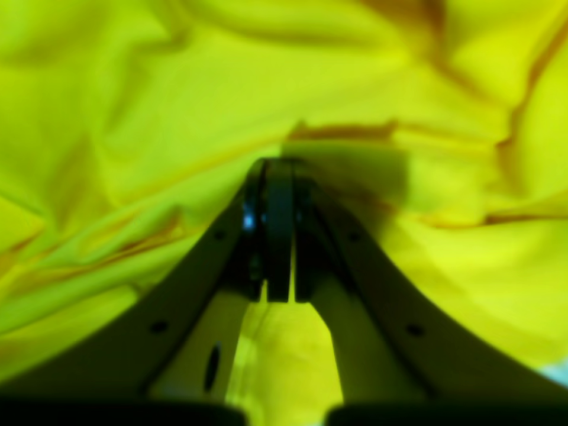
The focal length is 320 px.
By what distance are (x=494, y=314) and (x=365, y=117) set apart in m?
0.091

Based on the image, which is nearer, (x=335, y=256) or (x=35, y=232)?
(x=335, y=256)

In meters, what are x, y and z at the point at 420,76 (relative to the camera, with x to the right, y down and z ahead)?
(0.045, -0.045, 0.107)

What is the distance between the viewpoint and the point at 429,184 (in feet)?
0.368

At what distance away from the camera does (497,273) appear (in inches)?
4.68

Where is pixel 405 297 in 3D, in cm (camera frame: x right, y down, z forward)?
(2.5, 1.7, 6.6)

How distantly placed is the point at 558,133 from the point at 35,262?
0.697 ft

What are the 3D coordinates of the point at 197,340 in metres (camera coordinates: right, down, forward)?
(-0.017, 0.025, 0.063)

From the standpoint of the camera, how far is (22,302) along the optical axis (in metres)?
0.148

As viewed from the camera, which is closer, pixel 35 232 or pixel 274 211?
pixel 274 211

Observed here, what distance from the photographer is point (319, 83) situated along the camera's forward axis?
0.365ft

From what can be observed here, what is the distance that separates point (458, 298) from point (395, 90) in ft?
0.267

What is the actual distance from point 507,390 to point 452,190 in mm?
78

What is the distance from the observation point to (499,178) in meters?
0.113

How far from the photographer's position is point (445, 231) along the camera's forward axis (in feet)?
0.396

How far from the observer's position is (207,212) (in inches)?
5.14

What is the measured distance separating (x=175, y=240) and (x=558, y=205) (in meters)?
0.144

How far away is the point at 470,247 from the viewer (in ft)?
0.391

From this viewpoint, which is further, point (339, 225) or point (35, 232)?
point (35, 232)

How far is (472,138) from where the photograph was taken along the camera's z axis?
111mm

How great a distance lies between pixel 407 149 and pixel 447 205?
0.080ft
